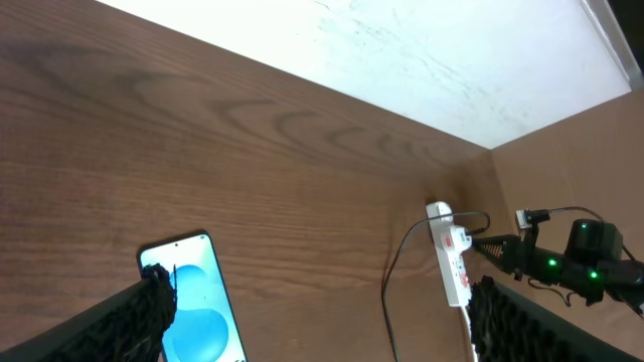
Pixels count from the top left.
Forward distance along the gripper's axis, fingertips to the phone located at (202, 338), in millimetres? Around 154 millimetres
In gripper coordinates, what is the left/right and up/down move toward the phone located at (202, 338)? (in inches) Left: 4.8 inches, then down: 8.5 inches
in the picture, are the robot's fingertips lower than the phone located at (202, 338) No
